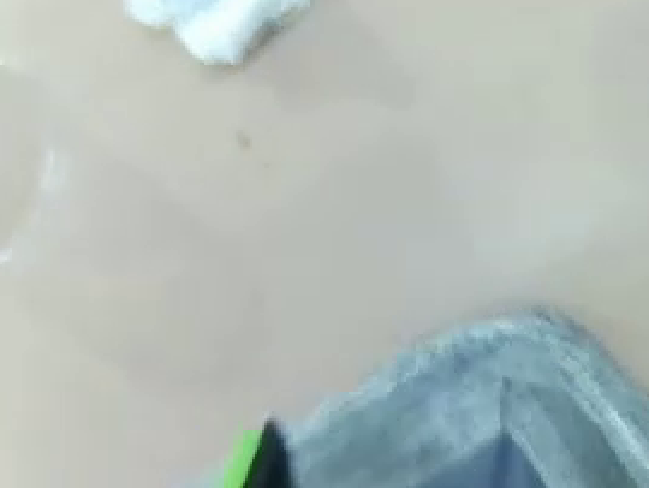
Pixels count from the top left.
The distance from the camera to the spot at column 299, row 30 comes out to thirty-one centimetres.
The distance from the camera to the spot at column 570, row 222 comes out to twenty-eight centimetres.
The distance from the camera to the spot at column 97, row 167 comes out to thirty-four centimetres.
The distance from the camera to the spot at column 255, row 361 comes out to thirty-one centimetres.
